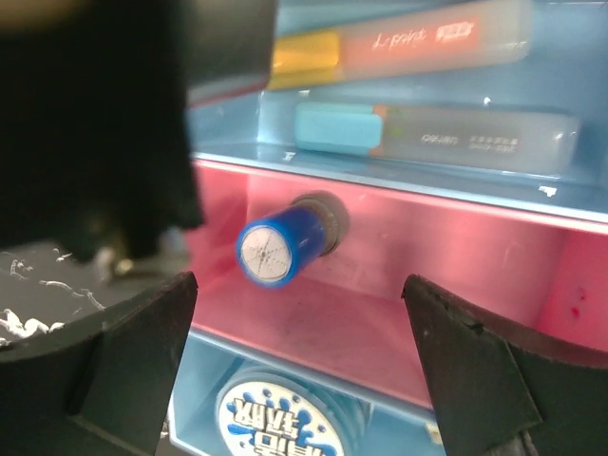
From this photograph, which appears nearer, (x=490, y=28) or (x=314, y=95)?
(x=490, y=28)

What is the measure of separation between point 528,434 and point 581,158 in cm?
12.7

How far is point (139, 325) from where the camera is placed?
9.8 cm

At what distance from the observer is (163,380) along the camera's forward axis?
0.379ft

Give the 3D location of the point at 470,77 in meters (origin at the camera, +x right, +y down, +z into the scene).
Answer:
(0.071, -0.067, 0.159)

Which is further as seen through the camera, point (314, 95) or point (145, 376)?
point (314, 95)

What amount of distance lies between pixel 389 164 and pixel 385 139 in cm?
2.0

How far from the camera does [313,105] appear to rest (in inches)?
6.99

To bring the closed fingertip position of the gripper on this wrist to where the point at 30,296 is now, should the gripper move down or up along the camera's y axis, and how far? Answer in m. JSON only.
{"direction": "down", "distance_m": 0.041}

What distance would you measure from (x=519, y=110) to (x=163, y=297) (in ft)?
0.516

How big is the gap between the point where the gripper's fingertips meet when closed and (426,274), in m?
0.074

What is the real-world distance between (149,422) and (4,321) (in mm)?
370

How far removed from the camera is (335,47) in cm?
15.9

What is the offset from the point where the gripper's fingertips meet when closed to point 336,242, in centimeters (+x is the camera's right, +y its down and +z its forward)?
(1.8, -1.3, 4.3)

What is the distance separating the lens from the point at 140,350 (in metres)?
0.098

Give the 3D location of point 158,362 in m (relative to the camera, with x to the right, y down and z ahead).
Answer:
(-0.044, 0.039, 0.111)

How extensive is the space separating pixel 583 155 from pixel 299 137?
12.2 centimetres

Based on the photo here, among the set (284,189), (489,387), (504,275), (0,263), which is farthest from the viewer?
(0,263)

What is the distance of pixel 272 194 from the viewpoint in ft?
0.679

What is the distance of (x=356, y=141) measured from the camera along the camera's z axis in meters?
0.170

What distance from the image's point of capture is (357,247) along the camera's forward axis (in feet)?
0.648

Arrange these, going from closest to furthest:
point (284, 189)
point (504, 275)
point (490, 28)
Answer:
point (490, 28)
point (504, 275)
point (284, 189)

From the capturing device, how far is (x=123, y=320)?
0.091 metres

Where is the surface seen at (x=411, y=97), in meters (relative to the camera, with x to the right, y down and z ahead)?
(0.049, -0.062, 0.170)

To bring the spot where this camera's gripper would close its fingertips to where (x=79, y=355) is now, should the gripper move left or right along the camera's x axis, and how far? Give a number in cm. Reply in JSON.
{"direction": "left", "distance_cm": 4.2}

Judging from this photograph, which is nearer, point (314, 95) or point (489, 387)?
point (489, 387)

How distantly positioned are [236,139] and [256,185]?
0.094 feet
